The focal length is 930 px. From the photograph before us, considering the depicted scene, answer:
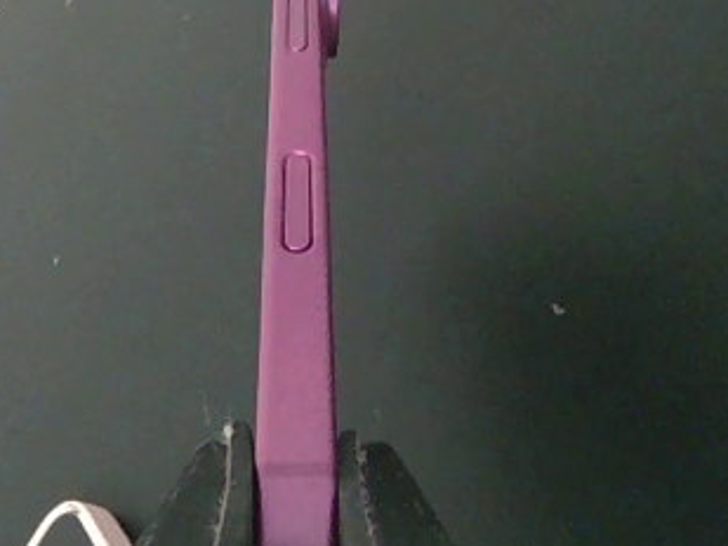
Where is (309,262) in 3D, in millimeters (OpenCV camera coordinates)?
(-6, -1, 102)

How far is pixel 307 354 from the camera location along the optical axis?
0.308ft

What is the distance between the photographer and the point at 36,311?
1.086 ft

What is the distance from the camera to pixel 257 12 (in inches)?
12.48

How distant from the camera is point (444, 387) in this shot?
211 millimetres

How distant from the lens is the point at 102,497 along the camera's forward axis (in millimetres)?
269

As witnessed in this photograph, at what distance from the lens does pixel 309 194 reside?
4.27 inches

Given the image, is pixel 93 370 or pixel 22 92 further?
pixel 22 92

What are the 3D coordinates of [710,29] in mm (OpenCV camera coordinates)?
(76, -53, 204)

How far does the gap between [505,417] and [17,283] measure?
0.220 meters

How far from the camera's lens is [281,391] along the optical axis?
0.297 feet

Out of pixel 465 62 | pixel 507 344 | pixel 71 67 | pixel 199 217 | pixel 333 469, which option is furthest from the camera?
pixel 71 67

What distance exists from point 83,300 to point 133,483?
7.8 centimetres

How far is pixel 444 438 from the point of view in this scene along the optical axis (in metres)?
0.206

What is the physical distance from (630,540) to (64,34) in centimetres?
34.0

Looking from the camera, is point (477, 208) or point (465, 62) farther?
point (465, 62)

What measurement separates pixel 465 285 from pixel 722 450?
0.222 feet

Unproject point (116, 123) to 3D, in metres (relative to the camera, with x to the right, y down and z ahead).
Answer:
(-0.096, -0.058, 0.349)

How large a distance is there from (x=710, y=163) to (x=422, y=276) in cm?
7.0

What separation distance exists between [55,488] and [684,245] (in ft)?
0.646

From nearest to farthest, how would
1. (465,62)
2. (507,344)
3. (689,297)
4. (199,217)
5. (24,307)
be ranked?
(689,297), (507,344), (465,62), (199,217), (24,307)

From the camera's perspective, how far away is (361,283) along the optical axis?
0.779ft
